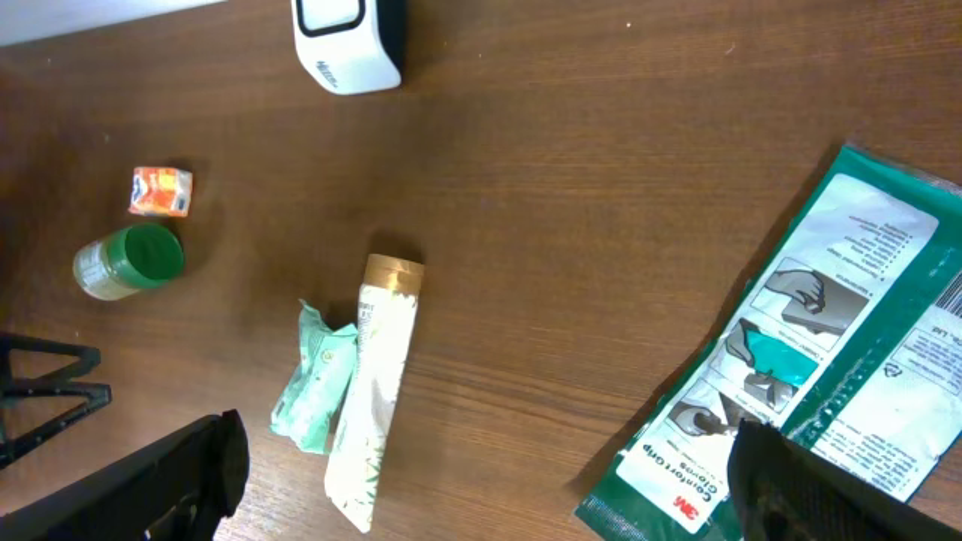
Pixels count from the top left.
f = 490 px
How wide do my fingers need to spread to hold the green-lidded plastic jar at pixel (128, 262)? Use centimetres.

6.2 cm

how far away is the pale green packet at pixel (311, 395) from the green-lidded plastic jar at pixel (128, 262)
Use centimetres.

25.7 cm

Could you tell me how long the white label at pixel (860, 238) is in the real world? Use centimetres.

24.6 cm

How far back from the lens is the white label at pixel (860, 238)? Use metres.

0.302 m

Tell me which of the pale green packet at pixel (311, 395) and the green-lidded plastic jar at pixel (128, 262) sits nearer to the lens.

The pale green packet

